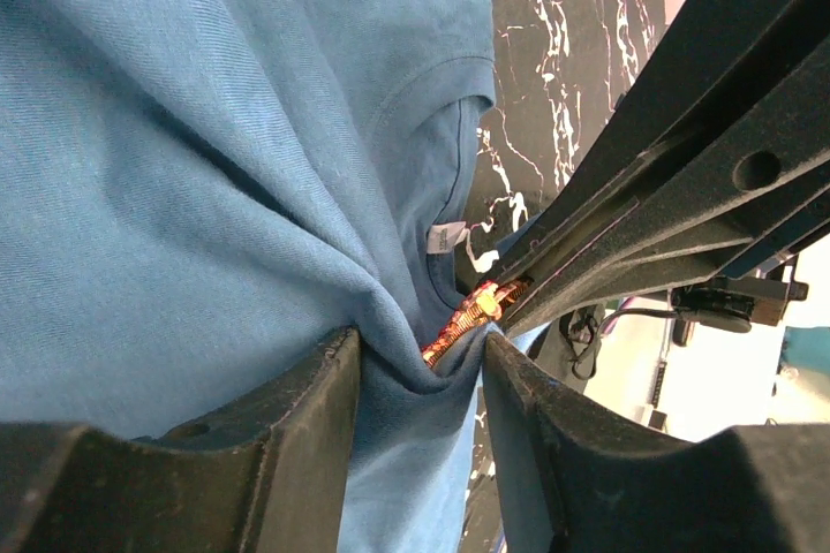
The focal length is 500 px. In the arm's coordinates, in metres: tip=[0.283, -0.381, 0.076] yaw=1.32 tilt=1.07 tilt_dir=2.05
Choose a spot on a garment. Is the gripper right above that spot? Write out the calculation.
Garment: pixel (213, 149)
Going straight down, the gripper lands at: (418, 340)
Gap right in the image ≈ -0.038 m
Gap up in the image ≈ 0.055 m
Image right, in the arm's axes = (cos(yaw), sin(yaw)) = (cos(1.32), sin(1.32)) = (0.248, 0.969)
Image up, in the arm's axes = (-sin(yaw), cos(yaw)) = (-0.969, 0.248)
Move = gap right × image right + gap up × image up = -0.038 × (0.248, 0.969) + 0.055 × (-0.969, 0.248) = (-0.063, -0.023) m
Goal = tip + move = (0.283, -0.381) + (-0.063, -0.023) = (0.220, -0.404) m
Distance to move = √((-0.063)² + (-0.023)²) = 0.067 m
Lined up (within 0.02 m)? 0.067 ≥ 0.02, so no
